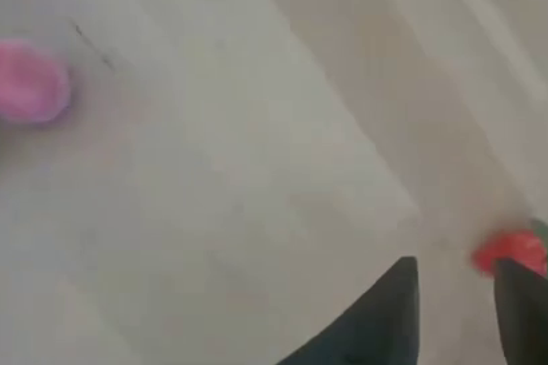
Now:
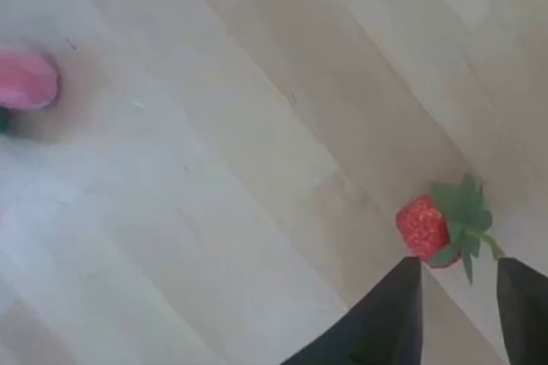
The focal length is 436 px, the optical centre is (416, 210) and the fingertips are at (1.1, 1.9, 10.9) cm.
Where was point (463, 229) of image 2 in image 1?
out of view
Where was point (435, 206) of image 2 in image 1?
[536, 238]
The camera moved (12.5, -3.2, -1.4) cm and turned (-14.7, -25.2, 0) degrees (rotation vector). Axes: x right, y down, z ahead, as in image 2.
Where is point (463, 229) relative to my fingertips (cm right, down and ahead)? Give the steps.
In image 1: out of view, so can't triangulate
Estimated depth: about 17.4 cm
Right of the camera = (x - centre x) * depth / focal length = (463 - 416) * 17.4 / 436 = 1.9 cm
Down from the camera = (y - centre y) * depth / focal length = (229 - 210) * 17.4 / 436 = 0.8 cm
Offset = (right, down, depth) - fingertips = (1.9, 0.8, 17.4) - (1.1, 1.9, 10.9) = (0.8, -1.1, 6.5) cm
If I closed now, would that point be between the fingertips? no
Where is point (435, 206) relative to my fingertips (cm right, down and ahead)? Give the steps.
In image 1: (536, 238)
Lens distortion: small
Without the rotation = (536, 238) rotated by (14.7, 25.2, 0) degrees = (796, 115)
Shift in x = 796 - 435 = 361 px
Pixels from centre = 796 - 416 = 380 px
Depth = (focal length * move right - pixels from centre * move ahead) / shift = (436 * 12.5 - 380 * (-1.4)) / 361 = (5450 - (-532)) / 361 = 5982 / 361 = 16.6 cm
Right of the camera = (x - centre x) * depth / focal length = (435 - 416) * 16.6 / 436 = 0.7 cm
Down from the camera = (y - centre y) * depth / focal length = (206 - 210) * 16.6 / 436 = -0.2 cm
Offset = (right, down, depth) - fingertips = (0.7, -0.2, 16.6) - (1.1, 1.9, 10.9) = (-0.4, -2.1, 5.7) cm
If I closed now, would that point be between the fingertips? no
